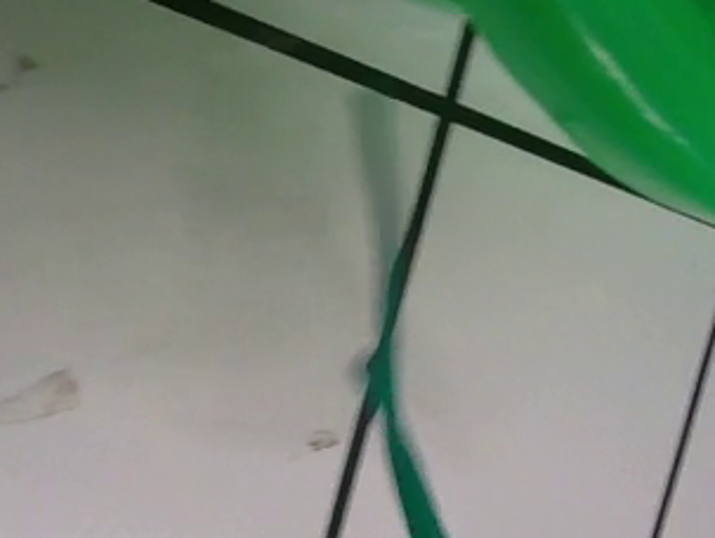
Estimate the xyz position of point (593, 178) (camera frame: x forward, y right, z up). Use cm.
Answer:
(21.1, 5.3, 2.0)

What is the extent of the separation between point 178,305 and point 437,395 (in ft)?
0.203

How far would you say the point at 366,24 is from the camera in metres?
0.176

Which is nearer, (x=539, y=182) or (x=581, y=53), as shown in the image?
(x=581, y=53)

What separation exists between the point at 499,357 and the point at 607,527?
0.201 ft

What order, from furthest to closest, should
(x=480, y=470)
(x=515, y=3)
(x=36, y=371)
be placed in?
(x=480, y=470) > (x=36, y=371) > (x=515, y=3)

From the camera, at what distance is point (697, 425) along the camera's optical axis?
0.796 feet

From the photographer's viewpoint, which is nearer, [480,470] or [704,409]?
[480,470]

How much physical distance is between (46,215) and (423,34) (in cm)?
8.0

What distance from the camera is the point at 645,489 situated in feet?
0.773

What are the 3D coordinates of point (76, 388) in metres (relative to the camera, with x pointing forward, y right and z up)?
(0.157, -0.047, -0.020)

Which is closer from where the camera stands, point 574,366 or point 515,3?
point 515,3

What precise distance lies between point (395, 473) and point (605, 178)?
82 millimetres

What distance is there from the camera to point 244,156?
167 mm

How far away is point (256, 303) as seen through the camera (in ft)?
0.565

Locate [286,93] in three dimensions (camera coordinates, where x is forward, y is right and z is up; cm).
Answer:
(17.0, -1.3, 3.1)

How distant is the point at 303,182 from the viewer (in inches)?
6.84

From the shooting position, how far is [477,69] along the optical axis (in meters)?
0.191

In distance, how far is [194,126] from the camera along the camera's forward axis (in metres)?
0.162

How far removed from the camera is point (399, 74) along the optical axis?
7.13 inches

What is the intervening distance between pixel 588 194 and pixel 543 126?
0.068 ft

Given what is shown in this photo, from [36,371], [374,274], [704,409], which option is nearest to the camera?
[36,371]

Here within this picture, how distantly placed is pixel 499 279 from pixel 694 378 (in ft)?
0.240
